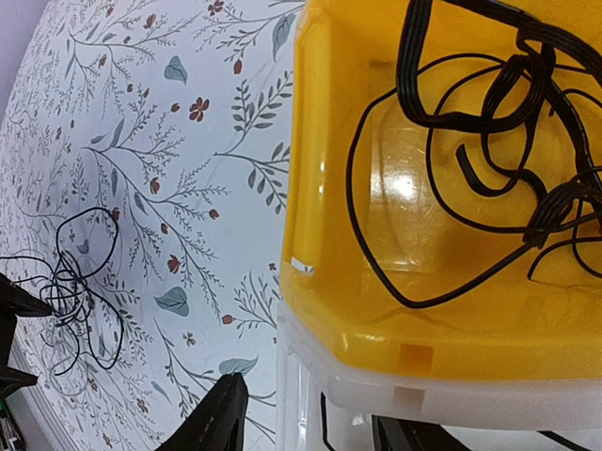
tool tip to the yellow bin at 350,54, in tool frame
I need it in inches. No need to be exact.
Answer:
Right: 1 inch, up: 4 inches, forward: 3 inches
